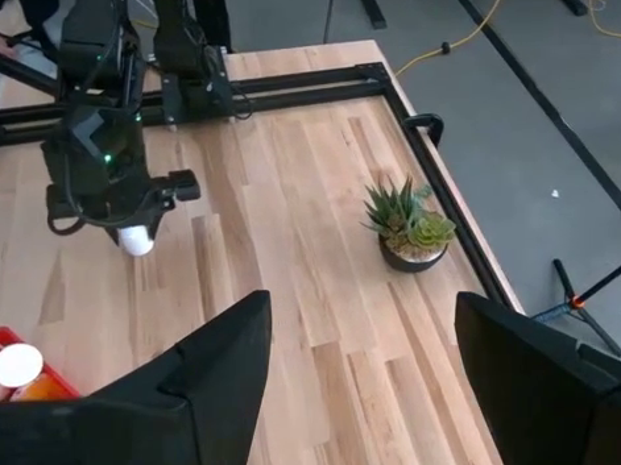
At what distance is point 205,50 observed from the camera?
723 mm

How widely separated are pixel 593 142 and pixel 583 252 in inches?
27.32

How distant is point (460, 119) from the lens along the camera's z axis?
2.107 metres

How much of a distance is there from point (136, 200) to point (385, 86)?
566 mm

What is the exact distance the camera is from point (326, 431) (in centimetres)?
52.4

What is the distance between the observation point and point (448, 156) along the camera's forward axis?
1.962 m

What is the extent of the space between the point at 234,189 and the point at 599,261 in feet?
5.290

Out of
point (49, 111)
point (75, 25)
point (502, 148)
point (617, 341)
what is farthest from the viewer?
point (502, 148)

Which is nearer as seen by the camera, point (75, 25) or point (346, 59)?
point (75, 25)

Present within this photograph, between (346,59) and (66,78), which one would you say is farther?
(346,59)

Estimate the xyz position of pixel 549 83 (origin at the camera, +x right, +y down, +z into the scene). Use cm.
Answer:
(131.3, -82.0, 229.4)

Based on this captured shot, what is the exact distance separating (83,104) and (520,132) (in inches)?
82.13

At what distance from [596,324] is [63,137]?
1687 mm

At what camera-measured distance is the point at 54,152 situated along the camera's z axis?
0.435m

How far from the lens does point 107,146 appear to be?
0.446 m

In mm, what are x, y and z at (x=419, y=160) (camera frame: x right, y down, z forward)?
(199, -131, 770)

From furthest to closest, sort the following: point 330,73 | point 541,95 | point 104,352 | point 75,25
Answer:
1. point 541,95
2. point 330,73
3. point 104,352
4. point 75,25

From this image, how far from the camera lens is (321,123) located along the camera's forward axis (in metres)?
0.818

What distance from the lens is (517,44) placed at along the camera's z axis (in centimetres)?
248.7

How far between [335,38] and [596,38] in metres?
1.626

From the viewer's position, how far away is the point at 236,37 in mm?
2374

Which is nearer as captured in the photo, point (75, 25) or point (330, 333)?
point (75, 25)

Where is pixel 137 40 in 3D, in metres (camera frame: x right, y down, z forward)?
(-0.188, -0.210, 0.474)
